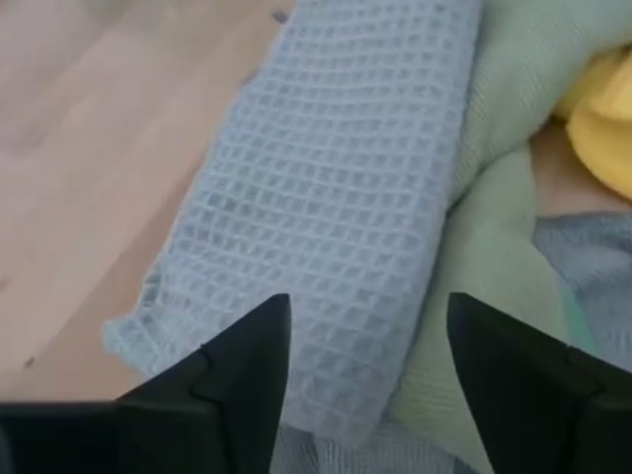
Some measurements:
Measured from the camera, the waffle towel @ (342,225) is 149 mm away.
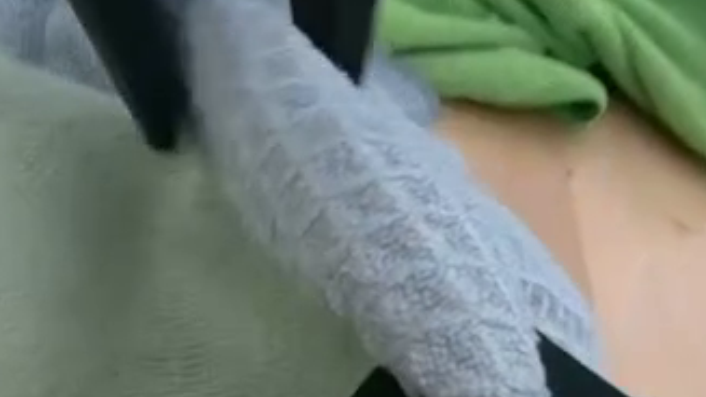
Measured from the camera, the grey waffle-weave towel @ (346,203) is 93 mm away.
